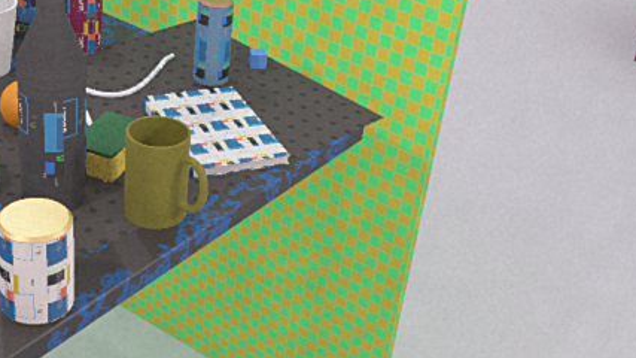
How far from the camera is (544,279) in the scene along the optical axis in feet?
8.84

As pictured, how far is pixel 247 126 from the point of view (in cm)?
138.4

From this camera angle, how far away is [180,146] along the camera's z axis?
1.13 m

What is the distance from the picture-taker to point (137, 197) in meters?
1.16

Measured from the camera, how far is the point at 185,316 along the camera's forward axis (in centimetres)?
226.7

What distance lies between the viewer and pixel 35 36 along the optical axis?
1.07 metres

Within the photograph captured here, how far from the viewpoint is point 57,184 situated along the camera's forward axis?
1.16 m

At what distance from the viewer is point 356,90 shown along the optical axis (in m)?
1.75

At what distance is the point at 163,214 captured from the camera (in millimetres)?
1170
